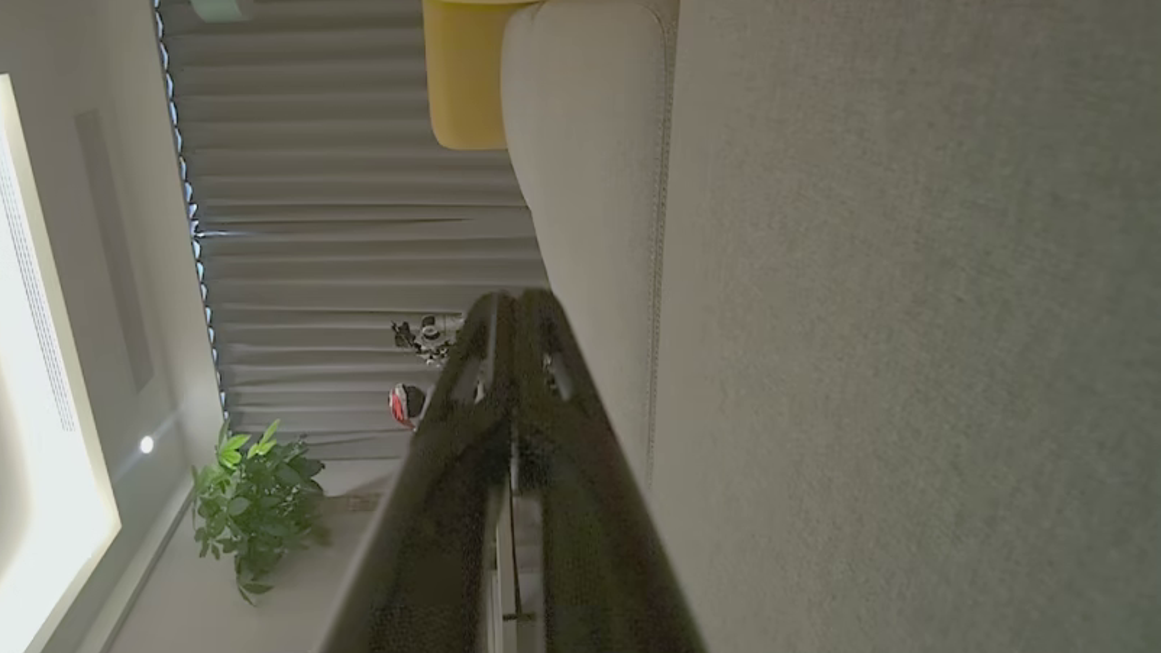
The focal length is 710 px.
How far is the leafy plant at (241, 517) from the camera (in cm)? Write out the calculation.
Physical size ≈ 69.9 cm
Opposite edges: (204, 555), (307, 451)
Apparent size = √((307 - 204)² + (555 - 451)²) = 146 px
Depth = focal length · physical size / apparent size = 710 · 69.9 / 146 = 339.9 cm
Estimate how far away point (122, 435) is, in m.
3.74
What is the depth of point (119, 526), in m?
3.53
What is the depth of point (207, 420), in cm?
435.2
